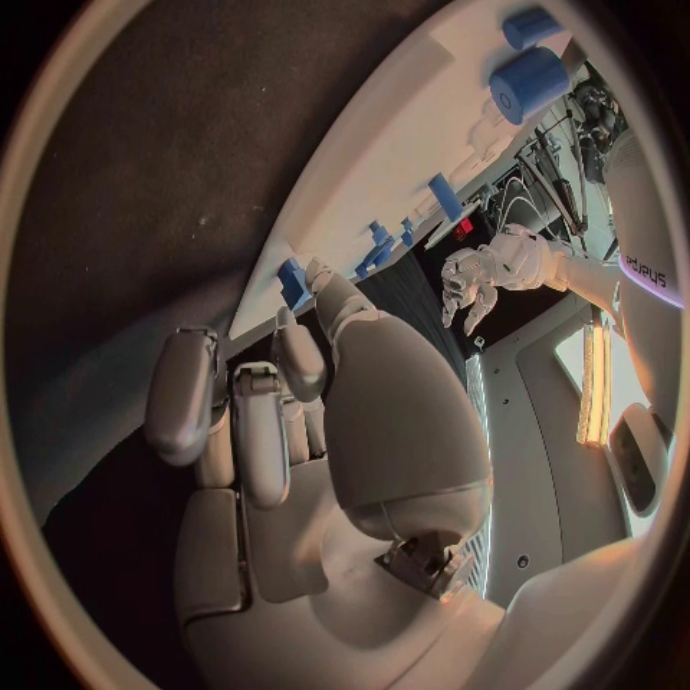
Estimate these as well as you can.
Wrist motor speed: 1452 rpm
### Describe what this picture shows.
A fisheye wrist view shows a robot's jointed hand near a white table with several blue objects on it, with another robotic hand and some equipment in the background.

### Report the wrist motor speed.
The wrist motor speed is 1452 rpm.

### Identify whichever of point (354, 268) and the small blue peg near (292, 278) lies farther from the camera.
point (354, 268)

